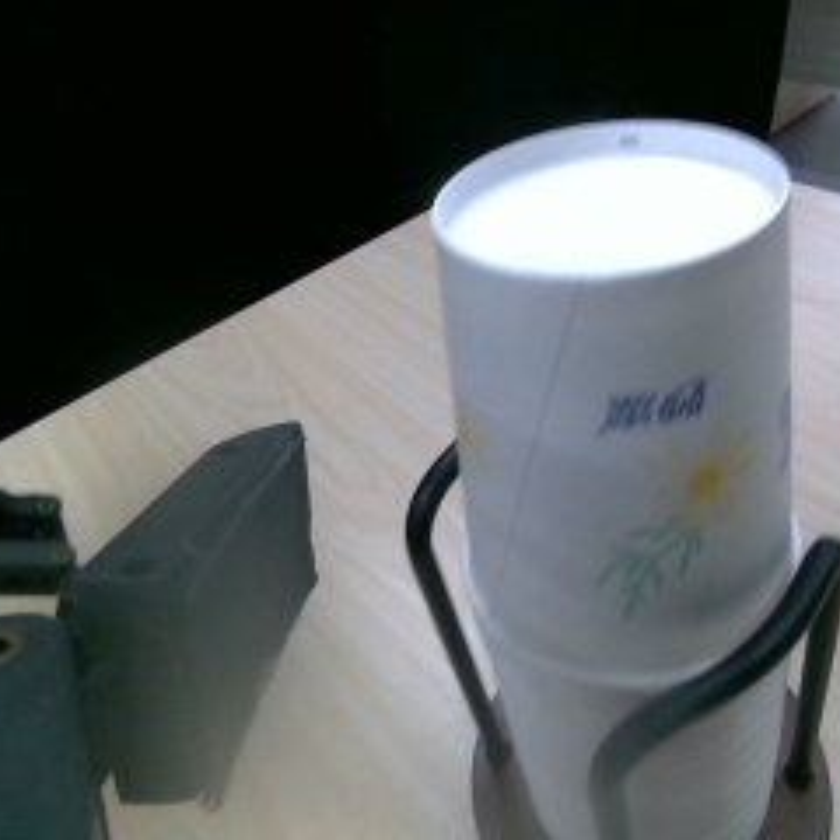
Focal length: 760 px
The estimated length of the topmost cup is 10.0cm.
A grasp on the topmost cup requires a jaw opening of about 5.4cm.
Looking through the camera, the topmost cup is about 10.9cm away.
